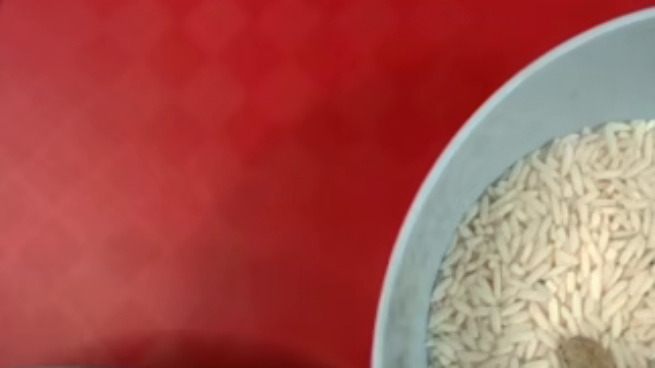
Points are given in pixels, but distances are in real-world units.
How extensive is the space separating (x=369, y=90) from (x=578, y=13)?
0.172ft

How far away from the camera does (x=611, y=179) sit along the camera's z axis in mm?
136

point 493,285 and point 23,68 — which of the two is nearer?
point 493,285

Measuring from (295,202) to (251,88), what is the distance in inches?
1.12

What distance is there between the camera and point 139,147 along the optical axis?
155mm

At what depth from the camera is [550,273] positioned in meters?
0.135

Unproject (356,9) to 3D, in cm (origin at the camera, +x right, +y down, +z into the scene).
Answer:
(0.7, -4.1, 15.4)

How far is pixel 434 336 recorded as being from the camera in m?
0.135

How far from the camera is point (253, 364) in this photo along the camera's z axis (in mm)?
148

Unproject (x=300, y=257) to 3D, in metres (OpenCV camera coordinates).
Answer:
(-0.006, 0.016, 0.150)

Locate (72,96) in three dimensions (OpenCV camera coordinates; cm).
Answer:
(-5.9, -2.0, 15.8)

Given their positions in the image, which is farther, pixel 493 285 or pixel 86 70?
pixel 86 70

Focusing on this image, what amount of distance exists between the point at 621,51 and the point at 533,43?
0.109 ft

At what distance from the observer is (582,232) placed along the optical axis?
13.5 centimetres

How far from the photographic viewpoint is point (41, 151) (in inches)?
6.19

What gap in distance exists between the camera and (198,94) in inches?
6.12

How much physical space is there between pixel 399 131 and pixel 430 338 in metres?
0.047

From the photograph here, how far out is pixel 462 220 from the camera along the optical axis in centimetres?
13.7

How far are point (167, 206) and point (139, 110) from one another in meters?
0.023

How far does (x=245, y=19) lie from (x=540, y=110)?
72mm
